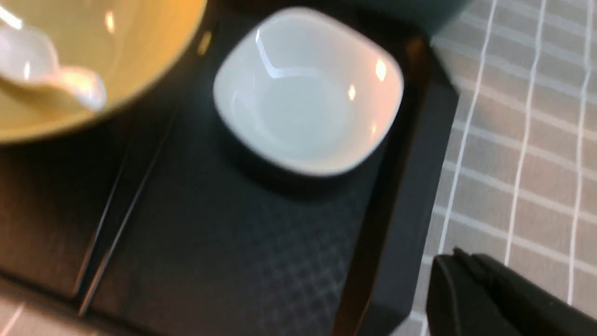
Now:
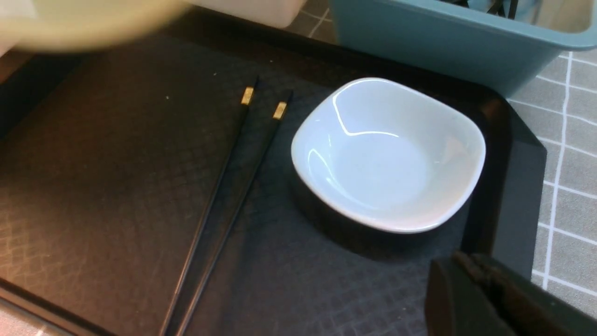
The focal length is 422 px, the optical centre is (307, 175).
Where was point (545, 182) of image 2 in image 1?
[454, 125]
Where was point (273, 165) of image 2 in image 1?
[195, 105]
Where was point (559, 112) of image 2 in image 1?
[479, 52]
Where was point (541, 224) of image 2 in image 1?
[446, 167]
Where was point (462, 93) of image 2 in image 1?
[389, 32]
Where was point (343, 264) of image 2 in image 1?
[264, 204]
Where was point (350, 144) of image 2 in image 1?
[274, 84]
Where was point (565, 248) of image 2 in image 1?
[468, 188]
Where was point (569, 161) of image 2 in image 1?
[481, 105]
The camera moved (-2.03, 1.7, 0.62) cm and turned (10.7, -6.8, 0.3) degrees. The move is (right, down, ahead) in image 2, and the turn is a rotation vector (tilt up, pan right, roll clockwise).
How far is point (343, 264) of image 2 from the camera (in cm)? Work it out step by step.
Match in image 1: (264, 204)
Lens distortion: small
With the camera's turn undone = (264, 204) rotated by (-10.7, 6.8, -0.3) degrees = (314, 285)
Disparity in x = 314 − 343 = -29 px
Pixels from centre = 314 − 307 = 7 px
Depth = (focal length × move right − pixels from centre × move ahead) ÷ disparity = (422 × (-2.03) − 7 × 0.62) ÷ (-29) = (-856.66 − 4.34) ÷ (-29) = -861 ÷ (-29) = 29.7 cm
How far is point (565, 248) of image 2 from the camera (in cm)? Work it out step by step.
Match in image 1: (468, 188)
Lens distortion: small
With the camera's turn undone = (468, 188) rotated by (-10.7, 6.8, -0.3) degrees = (534, 270)
Disparity in x = 534 − 565 = -31 px
Pixels from centre = 534 − 307 = 227 px
Depth = (focal length × move right − pixels from centre × move ahead) ÷ disparity = (422 × (-2.03) − 227 × 0.62) ÷ (-31) = (-856.66 − 140.74) ÷ (-31) = -997.4 ÷ (-31) = 32.2 cm
